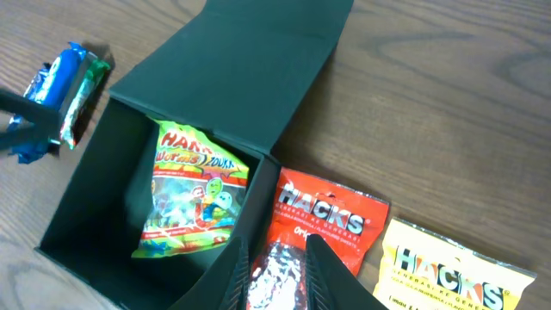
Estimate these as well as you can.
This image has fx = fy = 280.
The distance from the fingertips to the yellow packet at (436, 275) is 8.7 inches.
